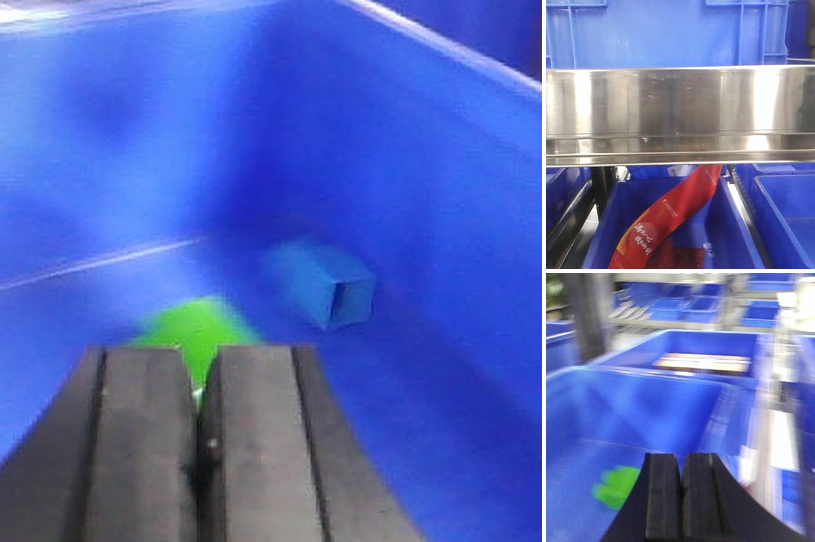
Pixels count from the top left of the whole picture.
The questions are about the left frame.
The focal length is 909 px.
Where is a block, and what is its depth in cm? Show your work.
Location: (322, 281)
Edges: (300, 319), (335, 248)
Apparent size = sqrt((335 - 300)^2 + (319 - 248)^2) = 79 px
True size: about 4.8 cm
Distance = focal length * true size / apparent size = 909 * 4.8 / 79 = 55.2 cm
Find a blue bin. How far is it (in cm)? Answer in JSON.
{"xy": [497, 210], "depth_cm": 44.4}
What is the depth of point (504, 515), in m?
0.400
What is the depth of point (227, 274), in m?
0.556
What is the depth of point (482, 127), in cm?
44.5
